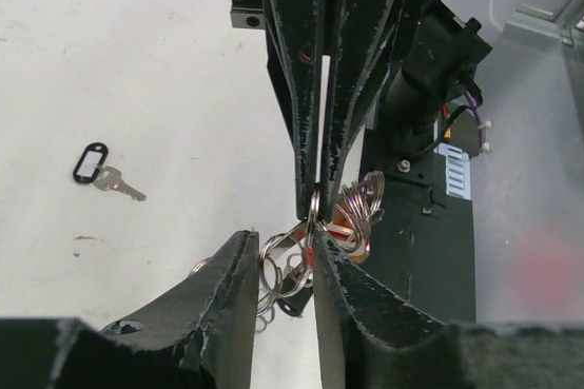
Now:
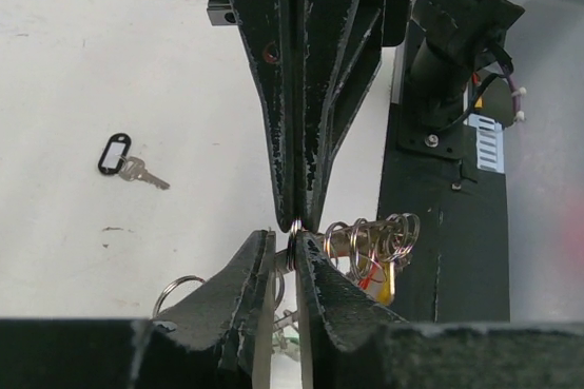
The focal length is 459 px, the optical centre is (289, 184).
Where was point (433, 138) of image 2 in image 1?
[406, 163]
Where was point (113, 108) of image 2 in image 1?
[91, 117]
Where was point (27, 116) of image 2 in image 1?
[0, 120]
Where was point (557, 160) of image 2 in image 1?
[518, 191]
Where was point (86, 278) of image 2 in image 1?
[55, 288]
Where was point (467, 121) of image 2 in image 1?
[437, 150]
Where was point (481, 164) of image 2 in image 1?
[449, 191]
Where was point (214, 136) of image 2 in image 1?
[193, 151]
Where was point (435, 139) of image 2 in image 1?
[408, 165]
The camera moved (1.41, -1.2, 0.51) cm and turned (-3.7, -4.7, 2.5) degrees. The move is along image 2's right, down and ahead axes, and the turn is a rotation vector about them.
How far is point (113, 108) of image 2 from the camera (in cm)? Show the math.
Same point in image 1: (91, 117)
Lens distortion: small
Corrected for the turn = (91, 117) rotated by (3.7, 4.7, -2.5) degrees = (129, 97)
Shift in x = 129 − 113 = 16 px
Pixels from centre = 129 − 289 = -160 px
Depth = (focal length × move right − pixels from centre × move ahead) / shift = (459 × 1.41 − (-160) × 0.51) / 16 = (647.19 − (-81.6)) / 16 = 728.79 / 16 = 45.5 cm
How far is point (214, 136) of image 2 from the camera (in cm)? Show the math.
Same point in image 1: (193, 151)
Lens distortion: small
Corrected for the turn = (193, 151) rotated by (3.7, 4.7, -2.5) degrees = (229, 125)
Shift in x = 229 − 214 = 15 px
Pixels from centre = 229 − 289 = -60 px
Depth = (focal length × move right − pixels from centre × move ahead) / shift = (459 × 1.41 − (-60) × 0.51) / 15 = (647.19 − (-30.6)) / 15 = 677.79 / 15 = 45.2 cm
